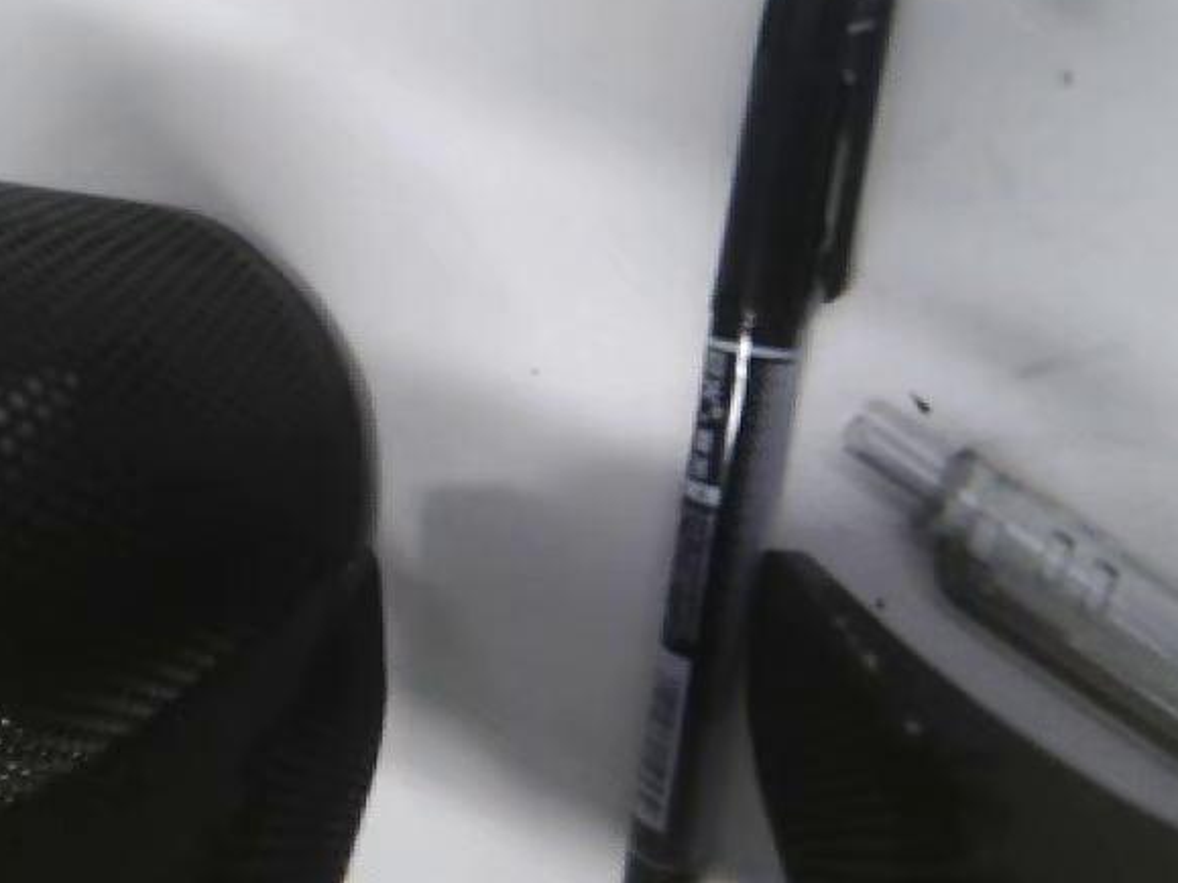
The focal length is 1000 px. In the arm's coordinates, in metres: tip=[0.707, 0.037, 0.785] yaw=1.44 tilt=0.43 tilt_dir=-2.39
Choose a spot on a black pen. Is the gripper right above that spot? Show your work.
Black pen: pixel (802, 151)
Spot straight below the gripper: (595, 617)
Offset right in the picture ≈ 0.025 m
Offset up in the picture ≈ 0.059 m
Picture right, in the arm's axes = (cos(yaw), sin(yaw)) = (cos(1.44), sin(1.44)) = (0.130, 0.991)
Picture up, in the arm's axes = (-sin(yaw), cos(yaw)) = (-0.991, 0.130)
Move = offset right × picture right + offset up × picture up = 0.025 × (0.130, 0.991) + 0.059 × (-0.991, 0.130) = (-0.055, 0.032) m
Target = tip + move = (0.707, 0.037) + (-0.055, 0.032) = (0.652, 0.069) m
Length of the move = √((-0.055)² + 0.032²) = 0.064 m
Lined up (within 0.02 m)? 0.064 ≥ 0.02, so no
